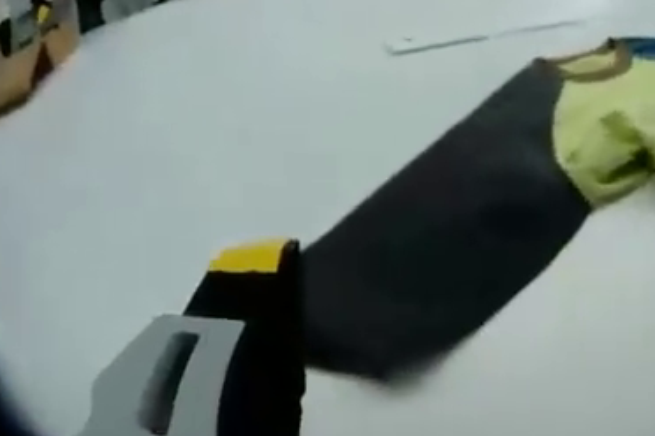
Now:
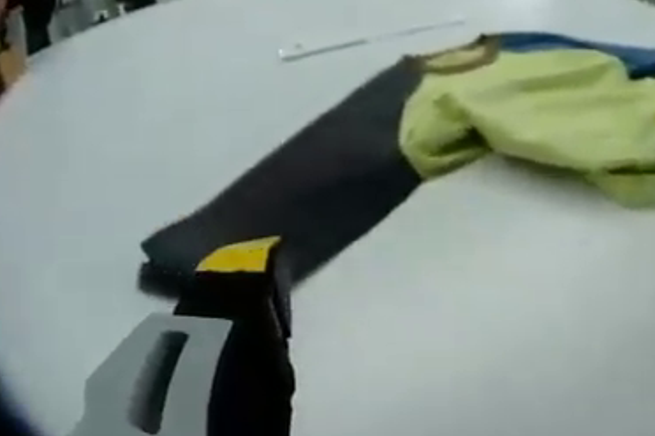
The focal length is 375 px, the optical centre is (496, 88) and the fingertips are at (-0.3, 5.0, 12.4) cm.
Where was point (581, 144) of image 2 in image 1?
out of view
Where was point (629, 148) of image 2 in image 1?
out of view
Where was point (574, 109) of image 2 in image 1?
out of view
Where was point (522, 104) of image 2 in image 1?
out of view
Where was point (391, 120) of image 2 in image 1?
[541, 134]
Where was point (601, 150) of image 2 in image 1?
out of view
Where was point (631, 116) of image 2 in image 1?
out of view
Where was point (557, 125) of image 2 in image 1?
out of view
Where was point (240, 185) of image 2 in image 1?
[375, 205]
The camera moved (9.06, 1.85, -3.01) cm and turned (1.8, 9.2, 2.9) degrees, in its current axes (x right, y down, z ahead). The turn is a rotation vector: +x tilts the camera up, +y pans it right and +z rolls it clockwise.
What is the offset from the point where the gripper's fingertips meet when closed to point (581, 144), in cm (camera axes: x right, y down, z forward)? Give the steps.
Match in image 1: out of view, so can't triangulate
Depth by eye ≈ 30.1 cm
Right of the camera ≈ 7.0 cm
Down from the camera ≈ 4.7 cm
From the fingertips = (right, down, depth) − fingertips = (7.0, 4.7, 30.1) − (-0.3, 5.0, 12.4) = (7.3, -0.3, 17.7) cm
Would closing now pinch that exact spot? no
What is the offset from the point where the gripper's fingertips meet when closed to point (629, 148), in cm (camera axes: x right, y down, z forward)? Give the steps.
Match in image 1: out of view, so can't triangulate
Depth by eye ≈ 30.1 cm
Right of the camera ≈ 11.3 cm
Down from the camera ≈ 5.1 cm
From the fingertips = (right, down, depth) − fingertips = (11.3, 5.1, 30.1) − (-0.3, 5.0, 12.4) = (11.6, 0.1, 17.7) cm
Would closing now pinch that exact spot? no
